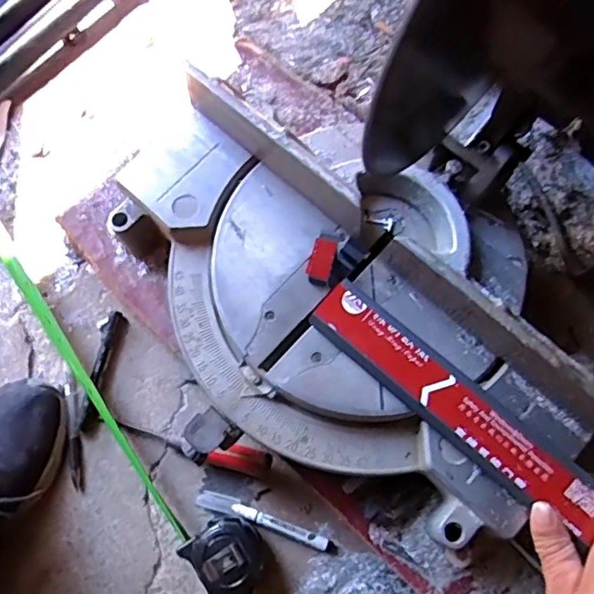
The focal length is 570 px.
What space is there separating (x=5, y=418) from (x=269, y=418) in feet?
0.880

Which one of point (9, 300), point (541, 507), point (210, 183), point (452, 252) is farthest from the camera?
point (9, 300)

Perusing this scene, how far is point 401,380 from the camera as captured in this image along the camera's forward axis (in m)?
0.465

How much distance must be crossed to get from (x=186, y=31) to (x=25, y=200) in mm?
285

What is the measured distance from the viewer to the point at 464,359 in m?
0.484

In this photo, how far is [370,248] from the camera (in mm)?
518

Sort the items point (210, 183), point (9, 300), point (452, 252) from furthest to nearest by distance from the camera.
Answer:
point (9, 300)
point (210, 183)
point (452, 252)

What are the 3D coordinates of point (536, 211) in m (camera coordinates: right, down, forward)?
(0.252, -0.090, 0.594)

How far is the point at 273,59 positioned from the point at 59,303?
0.376 meters

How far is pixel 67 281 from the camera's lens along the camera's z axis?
637 mm

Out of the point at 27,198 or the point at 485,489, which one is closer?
the point at 485,489

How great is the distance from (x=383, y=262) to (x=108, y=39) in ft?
1.557

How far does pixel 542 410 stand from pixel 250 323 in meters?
0.256

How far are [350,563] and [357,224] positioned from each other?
32.6 centimetres

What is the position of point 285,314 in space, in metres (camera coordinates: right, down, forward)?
(-0.010, 0.016, 0.506)

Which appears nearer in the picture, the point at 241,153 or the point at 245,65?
the point at 241,153

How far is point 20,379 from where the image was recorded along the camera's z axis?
1.962 ft

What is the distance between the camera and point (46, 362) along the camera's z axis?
61.3cm

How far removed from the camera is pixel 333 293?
48.9cm

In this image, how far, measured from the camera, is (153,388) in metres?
0.603

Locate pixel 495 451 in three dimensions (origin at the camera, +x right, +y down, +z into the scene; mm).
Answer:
(155, 121, 442)

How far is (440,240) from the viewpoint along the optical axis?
1.643 feet

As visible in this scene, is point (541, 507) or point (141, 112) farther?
point (141, 112)
